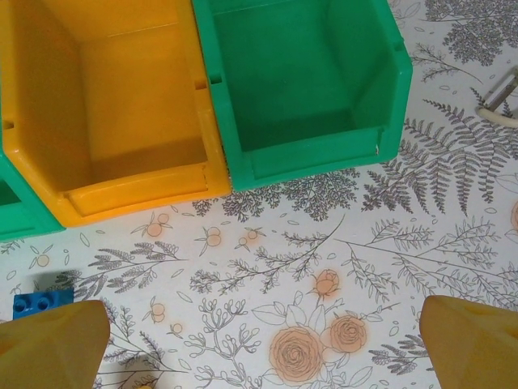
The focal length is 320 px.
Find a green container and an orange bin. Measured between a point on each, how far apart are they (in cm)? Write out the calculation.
Green container: pixel (310, 76), depth: about 26.9 cm
Orange bin: pixel (112, 135), depth: about 25.9 cm
Offset across the image: about 17.3 cm
Depth offset = 26.9 - 25.9 = 1.0 cm
Distance = sqrt(offset across the image^2 + depth offset^2) = sqrt(17.3^2 + 1.0^2) = 17.3 cm
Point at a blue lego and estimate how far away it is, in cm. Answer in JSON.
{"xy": [27, 304], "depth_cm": 21.7}
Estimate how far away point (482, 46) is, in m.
0.278
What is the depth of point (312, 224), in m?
0.249
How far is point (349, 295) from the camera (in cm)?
23.8
